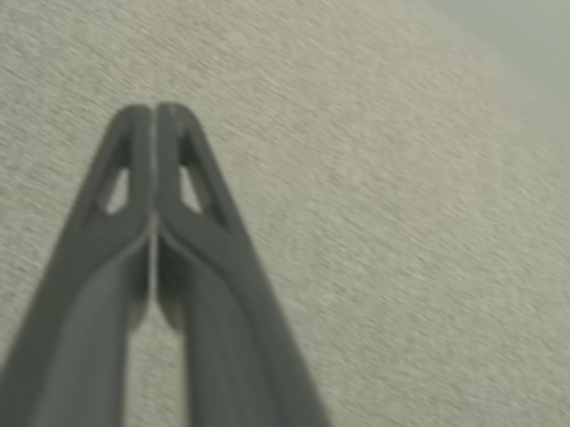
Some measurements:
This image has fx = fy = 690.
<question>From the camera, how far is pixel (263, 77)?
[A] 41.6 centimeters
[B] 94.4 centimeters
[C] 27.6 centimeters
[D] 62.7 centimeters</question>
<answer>[C] 27.6 centimeters</answer>
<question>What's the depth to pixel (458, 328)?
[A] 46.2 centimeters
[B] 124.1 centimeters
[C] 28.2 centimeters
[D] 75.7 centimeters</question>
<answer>[C] 28.2 centimeters</answer>
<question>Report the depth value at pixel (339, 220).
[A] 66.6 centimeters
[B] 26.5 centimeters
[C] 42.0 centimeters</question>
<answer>[B] 26.5 centimeters</answer>
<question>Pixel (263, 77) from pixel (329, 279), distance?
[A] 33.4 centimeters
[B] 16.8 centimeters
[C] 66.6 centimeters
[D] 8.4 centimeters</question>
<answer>[D] 8.4 centimeters</answer>
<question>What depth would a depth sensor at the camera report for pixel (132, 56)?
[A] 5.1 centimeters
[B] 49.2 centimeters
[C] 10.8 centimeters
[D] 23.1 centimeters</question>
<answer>[D] 23.1 centimeters</answer>
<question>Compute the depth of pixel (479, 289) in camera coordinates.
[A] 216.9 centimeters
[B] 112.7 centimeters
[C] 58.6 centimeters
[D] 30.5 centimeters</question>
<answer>[D] 30.5 centimeters</answer>
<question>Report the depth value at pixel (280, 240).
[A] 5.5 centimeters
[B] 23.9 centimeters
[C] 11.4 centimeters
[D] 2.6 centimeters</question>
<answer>[B] 23.9 centimeters</answer>
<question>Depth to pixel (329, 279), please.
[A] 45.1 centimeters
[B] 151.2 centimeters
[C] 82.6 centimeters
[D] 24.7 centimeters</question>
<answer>[D] 24.7 centimeters</answer>
